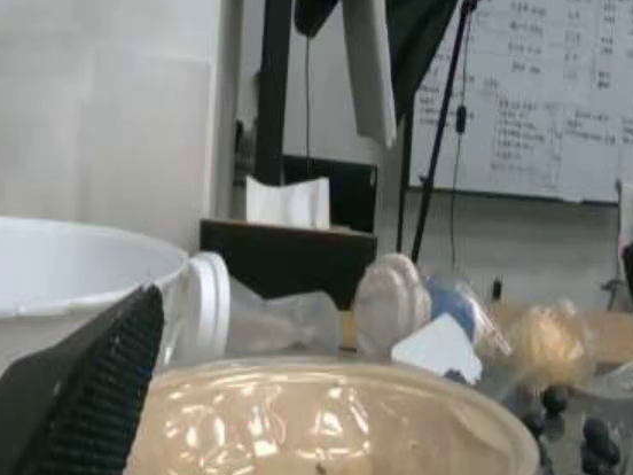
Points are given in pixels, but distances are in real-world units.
1. Find the distance between the spot at pixel (43,195) and the spot at pixel (244,448). A rough figure will do.
60 cm
2. depth from camera for the spot at pixel (216,464)
A rough figure will do.
27 cm
3. I'd like the distance from the camera to the spot at pixel (244,448). A rough figure will do.
28 cm
4. How far off is the spot at pixel (267,230) from whoever took this picture? A rough figure will do.
68 cm
